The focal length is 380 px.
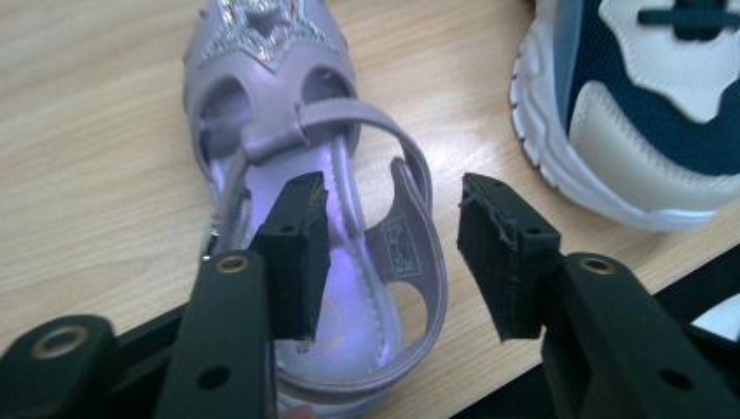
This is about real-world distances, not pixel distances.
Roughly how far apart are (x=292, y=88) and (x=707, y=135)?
151 mm

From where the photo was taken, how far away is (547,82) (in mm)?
169

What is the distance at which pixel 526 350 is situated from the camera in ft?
0.51

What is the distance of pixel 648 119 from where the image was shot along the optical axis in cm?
14.1

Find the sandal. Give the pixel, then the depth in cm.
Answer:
(271, 53), 12.4 cm

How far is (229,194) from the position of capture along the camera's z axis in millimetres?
84

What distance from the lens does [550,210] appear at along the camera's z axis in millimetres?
176

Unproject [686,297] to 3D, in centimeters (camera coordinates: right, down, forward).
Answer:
(14.3, 4.0, 17.0)

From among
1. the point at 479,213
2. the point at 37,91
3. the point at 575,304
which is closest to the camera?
the point at 575,304

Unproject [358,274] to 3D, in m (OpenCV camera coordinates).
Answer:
(-0.004, 0.024, 0.141)

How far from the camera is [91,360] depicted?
0.05 meters

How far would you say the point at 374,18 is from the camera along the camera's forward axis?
201 mm

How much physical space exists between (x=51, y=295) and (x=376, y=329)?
12.3 cm

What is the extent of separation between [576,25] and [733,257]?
134 mm

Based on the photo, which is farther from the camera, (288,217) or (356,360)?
(356,360)

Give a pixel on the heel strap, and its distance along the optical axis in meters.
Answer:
(423,217), 0.101 meters

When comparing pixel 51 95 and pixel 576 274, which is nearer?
pixel 576 274

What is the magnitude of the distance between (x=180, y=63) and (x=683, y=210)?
0.734ft

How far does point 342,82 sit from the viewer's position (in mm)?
135
